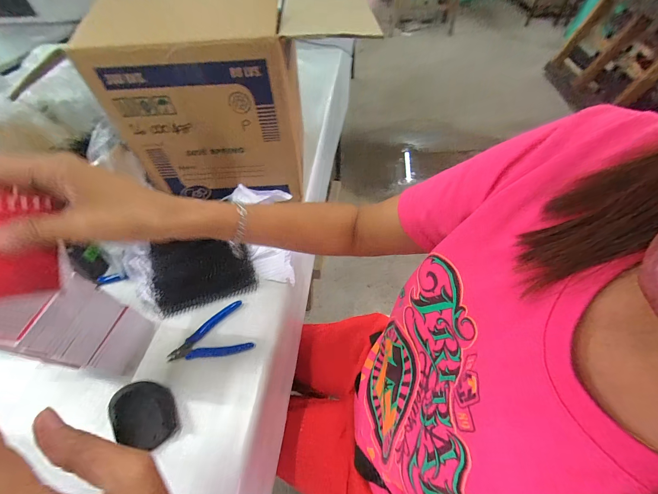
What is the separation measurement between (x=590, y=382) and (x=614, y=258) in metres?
0.07

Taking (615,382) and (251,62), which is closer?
(615,382)

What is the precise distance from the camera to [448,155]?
1.84m

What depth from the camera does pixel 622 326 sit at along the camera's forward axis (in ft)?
0.46

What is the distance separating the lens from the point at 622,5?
1.52 metres

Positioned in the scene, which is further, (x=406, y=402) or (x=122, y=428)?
(x=122, y=428)

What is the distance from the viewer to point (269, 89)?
1.313 ft

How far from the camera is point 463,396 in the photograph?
0.657ft

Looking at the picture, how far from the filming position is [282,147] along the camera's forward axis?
0.49 meters

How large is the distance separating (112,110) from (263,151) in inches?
8.70

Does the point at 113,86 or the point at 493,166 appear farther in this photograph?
the point at 113,86

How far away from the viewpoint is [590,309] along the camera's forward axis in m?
0.15

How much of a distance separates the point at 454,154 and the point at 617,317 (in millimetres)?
1943

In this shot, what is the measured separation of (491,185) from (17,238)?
14.37 inches

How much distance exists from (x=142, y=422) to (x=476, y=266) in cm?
42.0

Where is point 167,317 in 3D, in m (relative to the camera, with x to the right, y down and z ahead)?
(-0.256, 0.111, 0.438)

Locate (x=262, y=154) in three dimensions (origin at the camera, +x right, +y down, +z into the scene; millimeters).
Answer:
(-119, -164, 492)

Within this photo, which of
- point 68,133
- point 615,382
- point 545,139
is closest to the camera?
point 615,382

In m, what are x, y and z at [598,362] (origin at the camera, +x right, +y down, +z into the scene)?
(0.138, 0.059, 0.142)

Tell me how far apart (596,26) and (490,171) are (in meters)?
2.27

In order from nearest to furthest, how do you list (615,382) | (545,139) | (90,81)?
(615,382) → (545,139) → (90,81)

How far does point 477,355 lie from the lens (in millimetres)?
213

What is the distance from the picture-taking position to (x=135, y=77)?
378 millimetres
